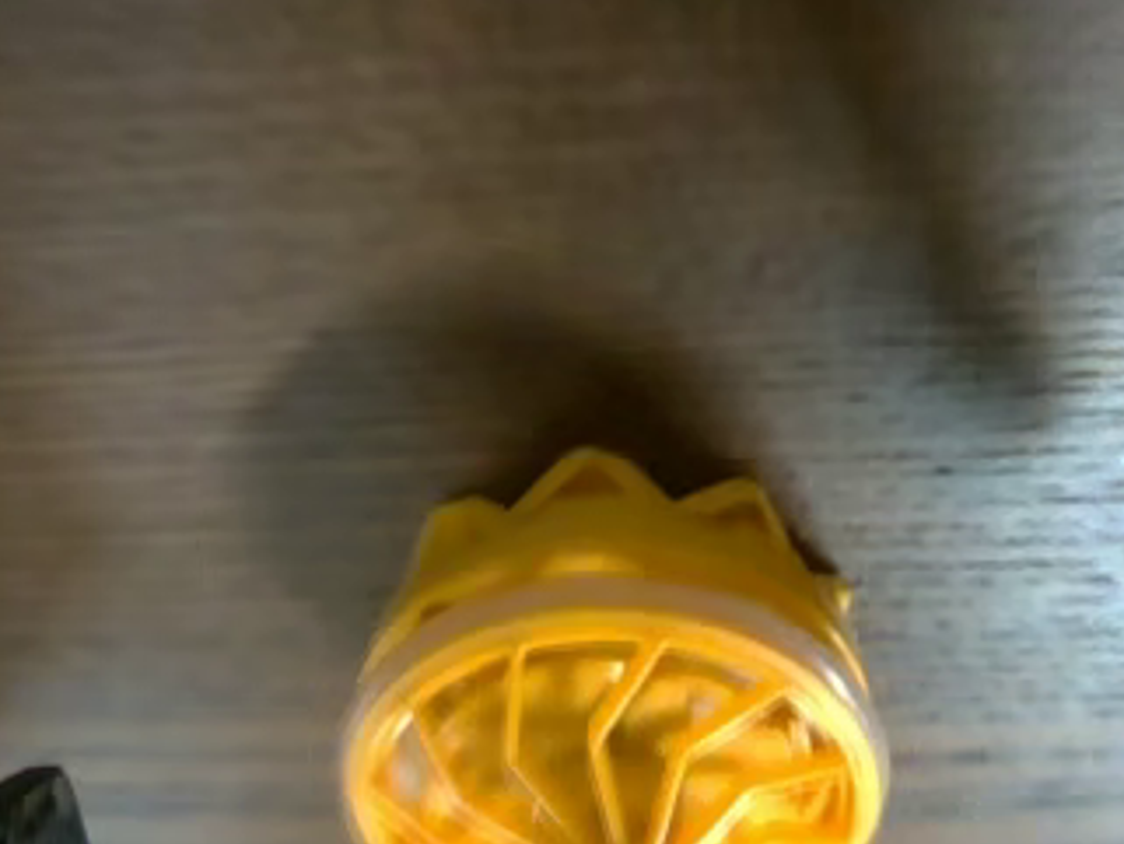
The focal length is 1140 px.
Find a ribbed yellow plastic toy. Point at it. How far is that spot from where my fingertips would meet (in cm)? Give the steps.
Where the fingertips would meet: pixel (631, 830), depth ≈ 9.5 cm
Ribbed yellow plastic toy: pixel (618, 744), depth ≈ 10.1 cm
Ahead = object depth − fingertip depth = 10.1 − 9.5 = 0.6 cm
Right of the fingertips ≈ -0.1 cm
Down from the fingertips ≈ -0.5 cm
Distance = √(ahead² + right² + down²) = √(0.6² + (-0.1)² + (-0.5)²) = 0.8 cm
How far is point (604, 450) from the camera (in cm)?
11.4
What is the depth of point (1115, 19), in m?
0.091
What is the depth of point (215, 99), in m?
0.096
